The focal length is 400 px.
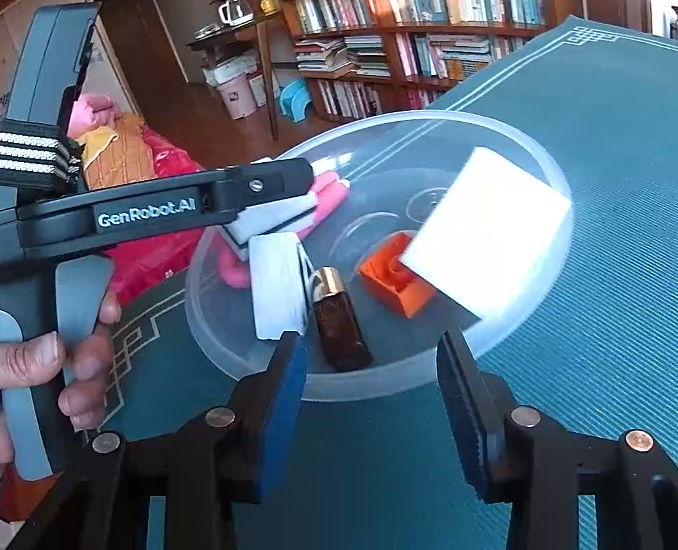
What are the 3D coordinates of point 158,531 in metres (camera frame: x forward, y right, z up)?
(0.146, -0.089, -0.126)

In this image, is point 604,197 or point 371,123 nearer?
point 604,197

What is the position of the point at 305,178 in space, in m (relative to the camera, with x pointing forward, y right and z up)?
(0.184, -0.017, 0.046)

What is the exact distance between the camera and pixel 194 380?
20.7 centimetres

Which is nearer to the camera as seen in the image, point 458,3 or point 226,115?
point 458,3

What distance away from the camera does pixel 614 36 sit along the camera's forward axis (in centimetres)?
35.8

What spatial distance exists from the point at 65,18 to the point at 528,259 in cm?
20.2

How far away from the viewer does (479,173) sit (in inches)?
5.73

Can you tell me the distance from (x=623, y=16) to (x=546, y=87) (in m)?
1.040

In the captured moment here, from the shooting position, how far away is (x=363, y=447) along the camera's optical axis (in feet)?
0.506

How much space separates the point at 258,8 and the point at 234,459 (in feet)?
8.647

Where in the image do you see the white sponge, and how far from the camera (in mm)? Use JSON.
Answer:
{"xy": [487, 234], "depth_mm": 140}

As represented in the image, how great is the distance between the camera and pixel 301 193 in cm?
18.5

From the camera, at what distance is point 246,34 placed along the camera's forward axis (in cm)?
193.6

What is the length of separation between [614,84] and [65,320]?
459 millimetres

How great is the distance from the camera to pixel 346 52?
5.793 ft

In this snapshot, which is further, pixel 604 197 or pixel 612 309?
pixel 604 197

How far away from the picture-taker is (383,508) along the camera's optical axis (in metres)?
0.133
